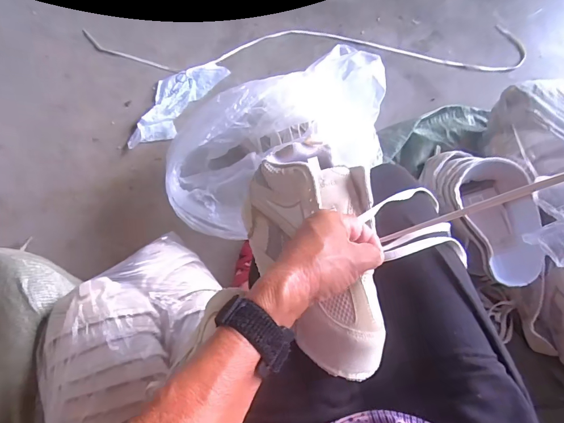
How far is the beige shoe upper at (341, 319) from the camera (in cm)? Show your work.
Opposite edges: (312, 144), (334, 376)
Real size ~ 22.9 cm
Size in the image = sqrt((334 - 312)**2 + (376 - 144)**2) = 233 px
Focal length ~ 360 px
Depth = focal length * real size / size in the image = 360 * 22.9 / 233 = 35.4 cm
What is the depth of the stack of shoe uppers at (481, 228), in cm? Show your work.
Opposite edges: (451, 151), (526, 285)
Real size ~ 30.4 cm
Size in the image = sqrt((526 - 451)**2 + (285 - 151)**2) = 154 px
Depth = focal length * real size / size in the image = 360 * 30.4 / 154 = 71.1 cm
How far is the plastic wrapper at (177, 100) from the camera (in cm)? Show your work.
Opposite edges: (205, 65), (130, 149)
Real size ~ 28.9 cm
Size in the image = sqrt((205 - 130)**2 + (149 - 65)**2) = 113 px
Depth = focal length * real size / size in the image = 360 * 28.9 / 113 = 92.1 cm
